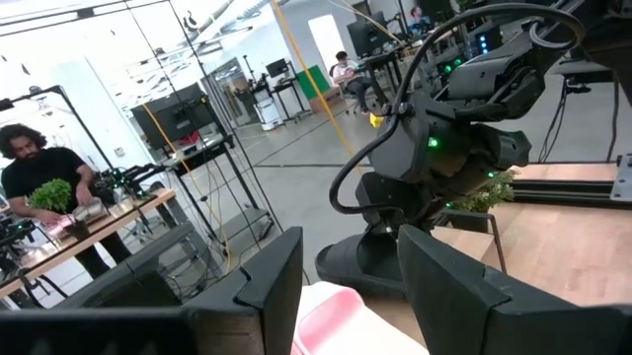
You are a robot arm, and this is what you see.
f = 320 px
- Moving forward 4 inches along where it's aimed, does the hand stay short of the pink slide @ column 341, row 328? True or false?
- true
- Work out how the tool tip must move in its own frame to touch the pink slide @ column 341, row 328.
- 0.6 inches right, 9.5 inches down, 7.9 inches forward
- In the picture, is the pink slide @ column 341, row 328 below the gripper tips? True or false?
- true
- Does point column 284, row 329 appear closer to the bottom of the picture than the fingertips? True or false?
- true
